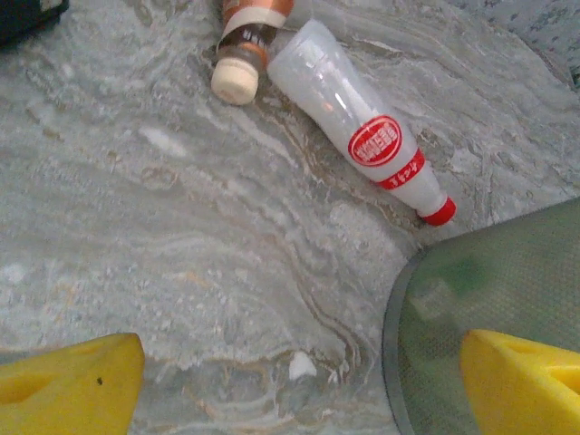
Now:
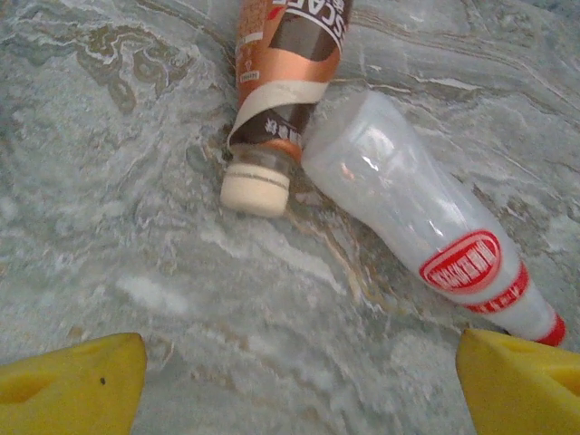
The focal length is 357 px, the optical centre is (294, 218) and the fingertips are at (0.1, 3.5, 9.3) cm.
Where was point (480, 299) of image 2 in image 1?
[390, 173]
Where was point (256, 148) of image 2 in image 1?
[236, 48]
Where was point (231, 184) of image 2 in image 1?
[220, 70]
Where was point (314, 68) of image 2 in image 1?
[277, 2]
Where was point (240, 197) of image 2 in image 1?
[225, 78]
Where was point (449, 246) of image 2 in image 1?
[365, 125]
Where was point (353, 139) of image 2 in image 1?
[299, 45]
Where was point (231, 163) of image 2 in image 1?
[219, 59]
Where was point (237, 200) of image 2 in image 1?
[224, 81]
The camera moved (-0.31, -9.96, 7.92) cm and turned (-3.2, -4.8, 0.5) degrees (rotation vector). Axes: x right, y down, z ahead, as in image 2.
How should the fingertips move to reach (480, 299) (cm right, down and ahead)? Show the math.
Same point in image 1: (390, 173)
Lens distortion: small
Corrected for the turn = (390, 173) rotated by (3.2, 4.8, -0.5) degrees = (423, 150)
Disparity in y = 150 − 299 = -149 px
Pixels from centre = 150 − 218 = -68 px
Depth = (focal length × move down − pixels from centre × move ahead) ÷ disparity = (357 × (-9.96) − (-68) × 7.92) ÷ (-149) = (-3555.72 − (-538.56)) ÷ (-149) = -3017.16 ÷ (-149) = 20.2 cm
Right of the camera ≈ 10.6 cm
Down from the camera ≈ 4.7 cm
From the fingertips = (right, down, depth) − fingertips = (10.6, 4.7, 20.2) − (0.1, 3.5, 9.3) = (10.5, 1.2, 10.9) cm
Between the fingers? no
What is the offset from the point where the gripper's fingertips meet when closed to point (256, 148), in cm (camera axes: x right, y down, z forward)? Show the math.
Same point in image 1: (236, 48)
Lens distortion: small
Corrected for the turn = (236, 48) rotated by (3.2, 4.8, -0.5) degrees = (264, 25)
Disparity in y = 25 − 148 = -123 px
Pixels from centre = 25 − 218 = -193 px
Depth = (focal length × move down − pixels from centre × move ahead) ÷ disparity = (357 × (-9.96) − (-193) × 7.92) ÷ (-123) = (-3555.72 − (-1528.56)) ÷ (-123) = -2027.16 ÷ (-123) = 16.5 cm
Right of the camera = (x − centre x) × depth ÷ focal length = (256 − 294) × 16.5 ÷ 357 = -1.8 cm
Down from the camera = (y − centre y) × depth ÷ focal length = (148 − 218) × 16.5 ÷ 357 = -3.2 cm
From the fingertips = (right, down, depth) − fingertips = (-1.8, -3.2, 16.5) − (0.1, 3.5, 9.3) = (-1.9, -6.7, 7.2) cm
Between the fingers? no
